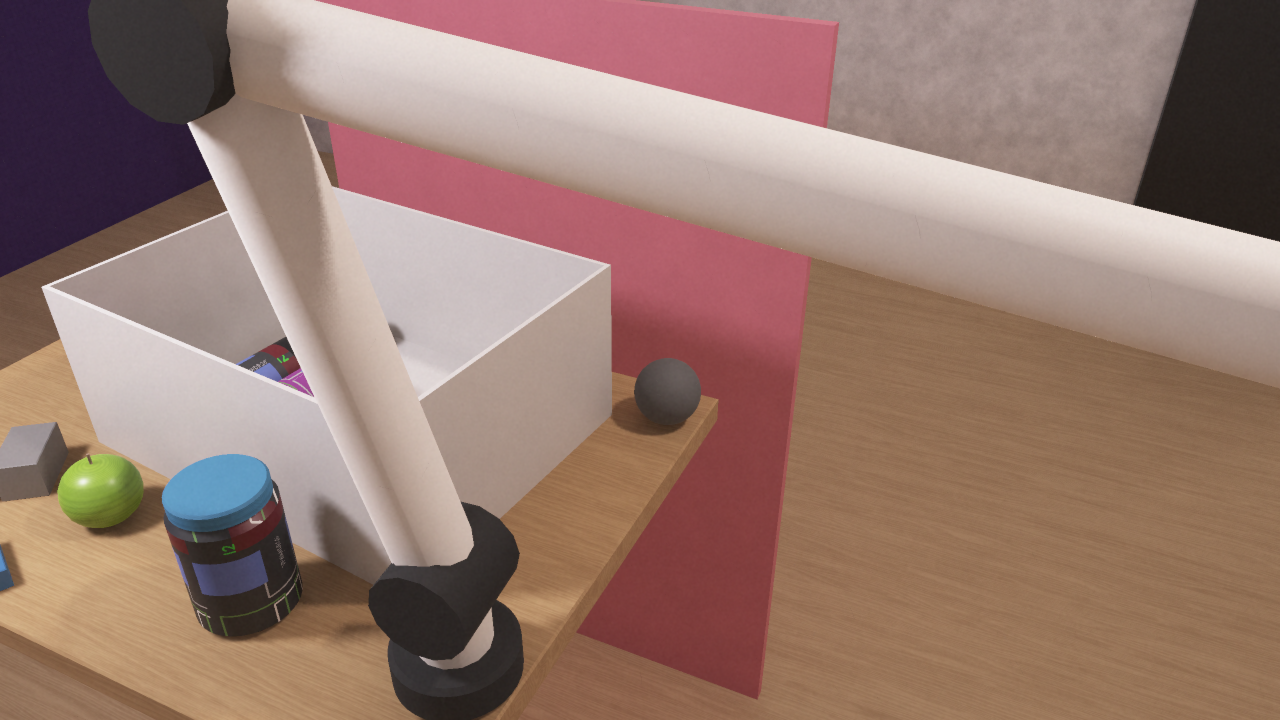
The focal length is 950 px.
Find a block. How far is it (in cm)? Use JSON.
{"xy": [31, 461], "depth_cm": 83.5}
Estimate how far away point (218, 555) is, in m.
0.667
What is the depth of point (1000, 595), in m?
1.855
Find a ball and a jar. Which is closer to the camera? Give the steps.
Ball: pixel (667, 391), depth: about 90.9 cm
Jar: pixel (232, 544), depth: about 66.7 cm
Comparison: 66.7 < 90.9
Closer: jar
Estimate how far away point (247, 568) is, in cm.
68.3
